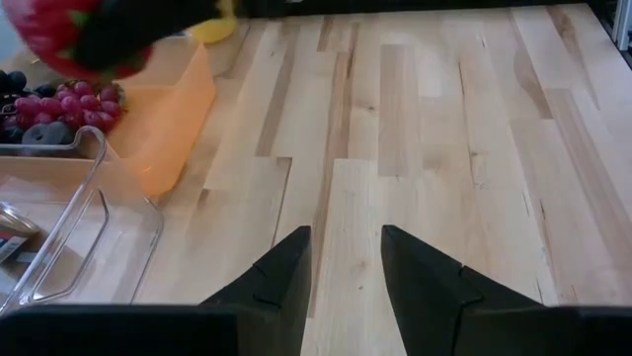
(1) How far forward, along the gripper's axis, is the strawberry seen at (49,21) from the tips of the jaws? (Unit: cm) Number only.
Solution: 7.7
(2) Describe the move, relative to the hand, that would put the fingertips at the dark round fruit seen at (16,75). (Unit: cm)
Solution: left by 35.1, up by 4.5, forward by 27.6
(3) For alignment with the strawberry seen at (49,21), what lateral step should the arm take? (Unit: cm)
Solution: left by 14.4
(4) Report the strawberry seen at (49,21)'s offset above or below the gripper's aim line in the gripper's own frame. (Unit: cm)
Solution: up by 7.6
